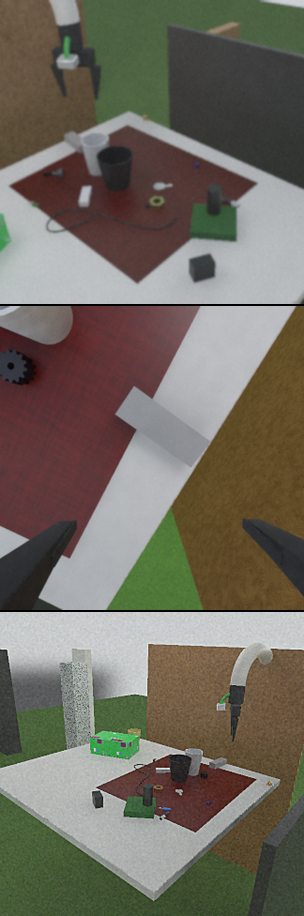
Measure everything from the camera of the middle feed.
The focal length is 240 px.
Which way is the block from the gripper, left or right?
Right
Before approaching the gear, how far must I move horizontally and vertically to be lined up? [m]
Left 0.123 metres, up 0.102 metres
What is the depth value of the block? [m]
About 0.230 metres
